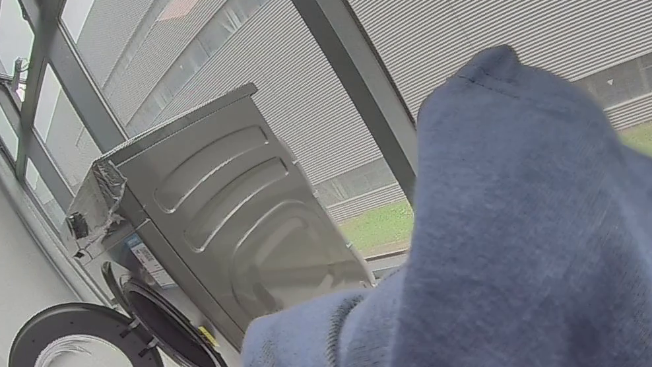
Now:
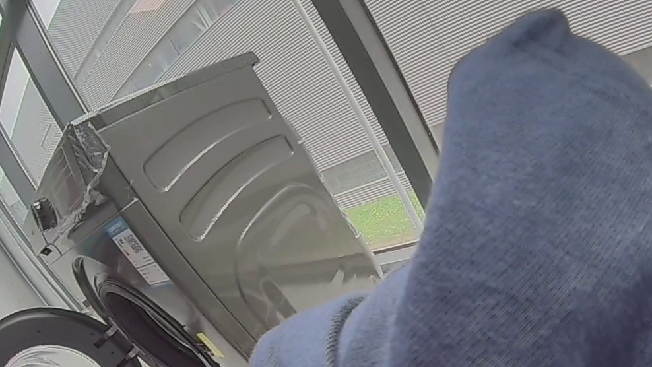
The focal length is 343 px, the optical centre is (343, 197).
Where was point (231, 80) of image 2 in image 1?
[233, 110]
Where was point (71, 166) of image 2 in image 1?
[97, 193]
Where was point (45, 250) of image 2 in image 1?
[78, 254]
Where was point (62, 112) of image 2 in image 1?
[92, 122]
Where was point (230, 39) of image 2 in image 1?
[243, 59]
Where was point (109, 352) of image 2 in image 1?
[132, 342]
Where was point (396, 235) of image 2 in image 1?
[393, 241]
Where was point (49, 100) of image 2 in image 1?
[80, 111]
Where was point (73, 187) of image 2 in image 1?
[99, 208]
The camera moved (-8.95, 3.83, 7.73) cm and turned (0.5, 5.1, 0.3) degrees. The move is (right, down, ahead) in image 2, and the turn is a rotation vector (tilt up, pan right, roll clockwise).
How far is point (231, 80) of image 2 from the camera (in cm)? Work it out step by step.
Match in image 1: (233, 110)
Lens distortion: too large to triangulate
Depth ~ 57.7 cm
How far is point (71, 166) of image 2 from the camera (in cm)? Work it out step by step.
Match in image 1: (97, 193)
Lens distortion: too large to triangulate
Depth ~ 35.5 cm
